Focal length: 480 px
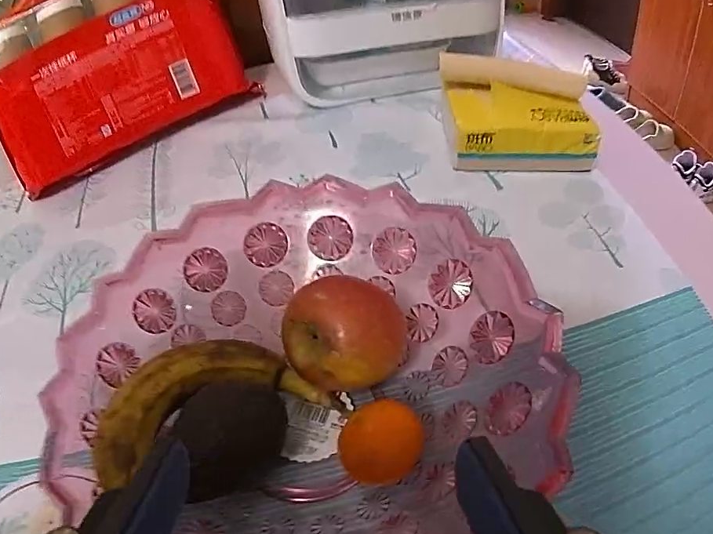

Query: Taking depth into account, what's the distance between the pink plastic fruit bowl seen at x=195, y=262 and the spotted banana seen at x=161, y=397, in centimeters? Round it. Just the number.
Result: 10
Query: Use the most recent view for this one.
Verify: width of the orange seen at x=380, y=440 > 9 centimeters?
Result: no
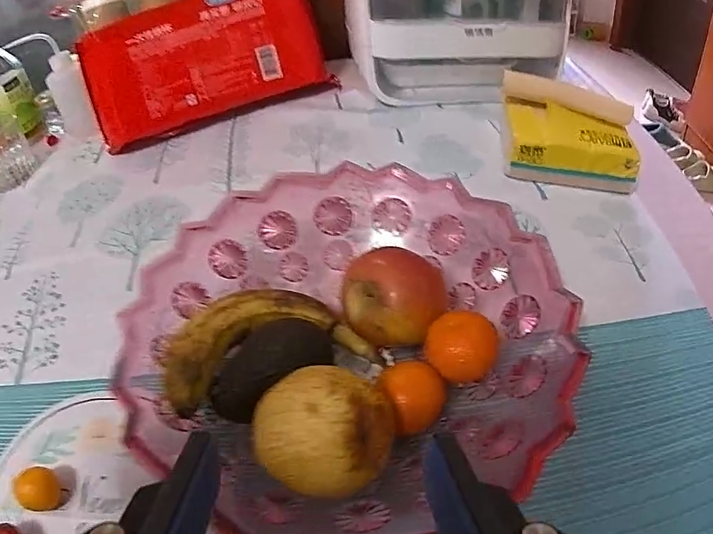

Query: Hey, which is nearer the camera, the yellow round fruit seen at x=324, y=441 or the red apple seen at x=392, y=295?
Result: yellow round fruit
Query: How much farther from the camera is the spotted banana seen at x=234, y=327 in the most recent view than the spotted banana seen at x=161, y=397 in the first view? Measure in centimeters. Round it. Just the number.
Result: 5
